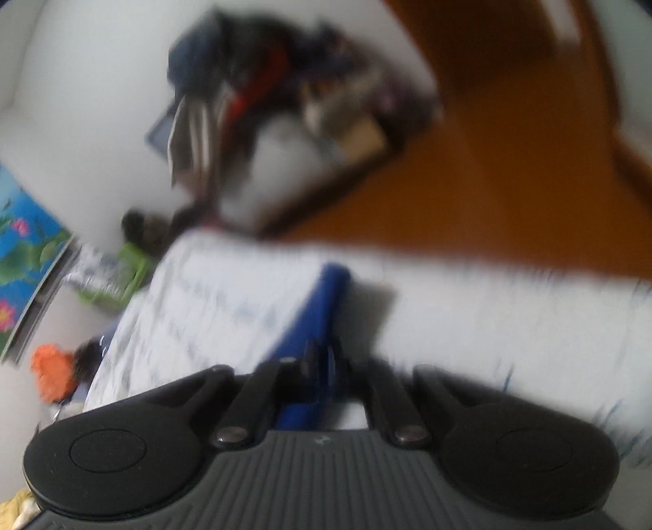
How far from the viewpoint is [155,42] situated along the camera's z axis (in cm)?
119.6

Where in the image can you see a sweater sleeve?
[322,301]

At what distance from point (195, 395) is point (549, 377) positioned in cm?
13.7

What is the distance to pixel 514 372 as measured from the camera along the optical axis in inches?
4.53

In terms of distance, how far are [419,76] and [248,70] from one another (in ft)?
2.922

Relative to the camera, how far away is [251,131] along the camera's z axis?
3.957ft

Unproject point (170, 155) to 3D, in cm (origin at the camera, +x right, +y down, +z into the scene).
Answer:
(-67.7, -51.7, 112.4)

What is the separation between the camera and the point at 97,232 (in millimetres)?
2093

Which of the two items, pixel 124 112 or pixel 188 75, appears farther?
pixel 124 112

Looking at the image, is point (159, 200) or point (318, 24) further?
point (159, 200)

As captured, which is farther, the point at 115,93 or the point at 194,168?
the point at 115,93

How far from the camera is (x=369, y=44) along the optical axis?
121.9cm

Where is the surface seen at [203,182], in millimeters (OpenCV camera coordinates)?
(-548, -414, 1235)

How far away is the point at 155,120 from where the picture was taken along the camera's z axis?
1612 mm

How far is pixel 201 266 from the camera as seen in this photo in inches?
19.32

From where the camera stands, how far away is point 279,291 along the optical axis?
11.39 inches

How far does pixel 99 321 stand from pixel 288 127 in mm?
2036

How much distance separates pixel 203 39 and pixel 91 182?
1799 millimetres
